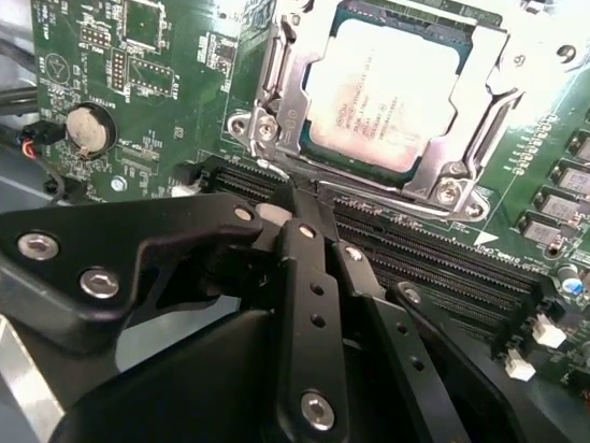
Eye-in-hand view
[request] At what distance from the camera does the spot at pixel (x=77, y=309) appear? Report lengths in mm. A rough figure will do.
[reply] 62 mm
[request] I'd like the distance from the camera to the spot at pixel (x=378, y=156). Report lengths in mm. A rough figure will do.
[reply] 151 mm
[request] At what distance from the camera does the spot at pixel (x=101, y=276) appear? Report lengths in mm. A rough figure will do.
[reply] 69 mm
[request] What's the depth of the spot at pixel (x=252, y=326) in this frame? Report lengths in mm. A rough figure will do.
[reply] 82 mm
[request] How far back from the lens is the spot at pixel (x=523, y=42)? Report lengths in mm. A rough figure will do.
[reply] 128 mm
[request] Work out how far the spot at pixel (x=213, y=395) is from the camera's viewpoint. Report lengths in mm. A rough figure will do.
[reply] 65 mm
